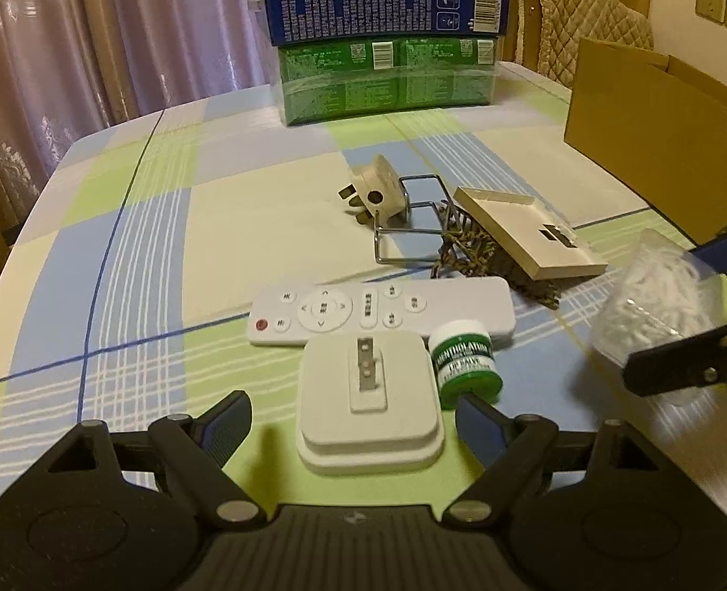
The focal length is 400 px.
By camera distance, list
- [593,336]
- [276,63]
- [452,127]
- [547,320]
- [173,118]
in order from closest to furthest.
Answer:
[593,336] → [547,320] → [276,63] → [452,127] → [173,118]

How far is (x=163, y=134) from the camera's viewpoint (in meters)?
0.427

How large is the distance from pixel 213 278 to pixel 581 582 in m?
0.254

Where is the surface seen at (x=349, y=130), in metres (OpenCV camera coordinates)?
(-0.014, -0.175, 0.396)

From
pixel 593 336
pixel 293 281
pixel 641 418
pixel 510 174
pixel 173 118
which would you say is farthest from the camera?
pixel 173 118

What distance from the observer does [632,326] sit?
12.7 centimetres

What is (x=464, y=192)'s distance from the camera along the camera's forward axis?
252 millimetres

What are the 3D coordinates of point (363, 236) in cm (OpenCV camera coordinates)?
(0.0, -4.1, 27.4)

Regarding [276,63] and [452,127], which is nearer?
[276,63]

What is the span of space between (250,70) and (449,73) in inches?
41.09

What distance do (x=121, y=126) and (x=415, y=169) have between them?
0.450 m

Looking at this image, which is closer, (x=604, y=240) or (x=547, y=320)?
(x=547, y=320)

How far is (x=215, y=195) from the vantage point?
1.051 ft

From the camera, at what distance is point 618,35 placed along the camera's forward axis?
1.885ft

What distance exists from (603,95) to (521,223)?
20.5 centimetres

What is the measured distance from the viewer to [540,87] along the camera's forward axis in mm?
527

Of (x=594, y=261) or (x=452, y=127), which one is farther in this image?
(x=452, y=127)

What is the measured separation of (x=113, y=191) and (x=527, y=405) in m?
0.405

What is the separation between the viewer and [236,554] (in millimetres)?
48

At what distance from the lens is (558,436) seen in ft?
0.291

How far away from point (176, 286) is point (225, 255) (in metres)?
0.041

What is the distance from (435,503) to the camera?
15.1 cm

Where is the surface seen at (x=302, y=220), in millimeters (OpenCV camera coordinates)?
(-45, -56, 289)
